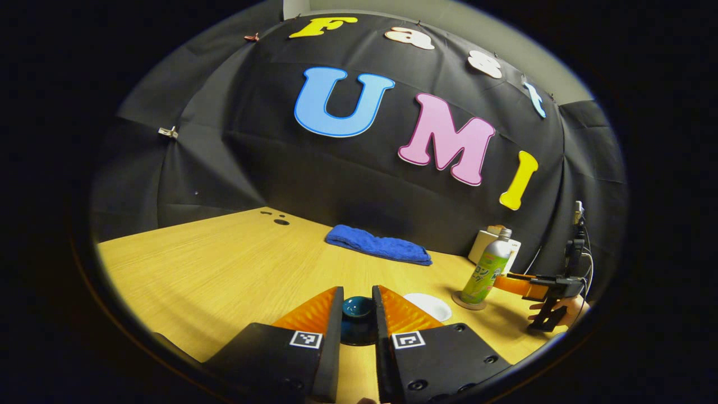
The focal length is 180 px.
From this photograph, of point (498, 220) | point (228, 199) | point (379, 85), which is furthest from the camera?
point (498, 220)

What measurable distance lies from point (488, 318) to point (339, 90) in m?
0.87

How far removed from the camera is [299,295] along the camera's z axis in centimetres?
22.6

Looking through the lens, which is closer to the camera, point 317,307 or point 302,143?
point 317,307

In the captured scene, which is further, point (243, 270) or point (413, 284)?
point (413, 284)

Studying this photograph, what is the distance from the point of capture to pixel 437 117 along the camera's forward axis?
0.58 meters

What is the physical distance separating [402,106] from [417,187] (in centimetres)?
36.0

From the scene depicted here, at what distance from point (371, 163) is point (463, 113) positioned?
0.47 m

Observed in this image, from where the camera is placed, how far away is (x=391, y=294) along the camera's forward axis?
12.2cm

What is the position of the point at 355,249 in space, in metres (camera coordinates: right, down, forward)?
(-0.021, 0.146, 0.532)

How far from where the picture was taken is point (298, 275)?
28.8 centimetres

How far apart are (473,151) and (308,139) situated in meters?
0.65

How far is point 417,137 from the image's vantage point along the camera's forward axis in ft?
2.00

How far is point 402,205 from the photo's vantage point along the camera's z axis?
0.69m

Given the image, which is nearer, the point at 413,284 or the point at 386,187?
the point at 413,284

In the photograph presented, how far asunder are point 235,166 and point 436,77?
0.94m

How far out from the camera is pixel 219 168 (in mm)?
537

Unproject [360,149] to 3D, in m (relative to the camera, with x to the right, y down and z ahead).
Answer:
(-0.009, -0.231, 0.622)

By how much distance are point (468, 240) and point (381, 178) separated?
517 mm

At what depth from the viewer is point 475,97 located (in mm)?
546

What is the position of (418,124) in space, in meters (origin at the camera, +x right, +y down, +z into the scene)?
(0.208, -0.346, 0.594)

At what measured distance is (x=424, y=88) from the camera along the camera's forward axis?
55.2 centimetres

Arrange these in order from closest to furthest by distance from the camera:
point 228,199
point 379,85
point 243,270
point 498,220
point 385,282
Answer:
point 243,270 < point 385,282 < point 379,85 < point 228,199 < point 498,220
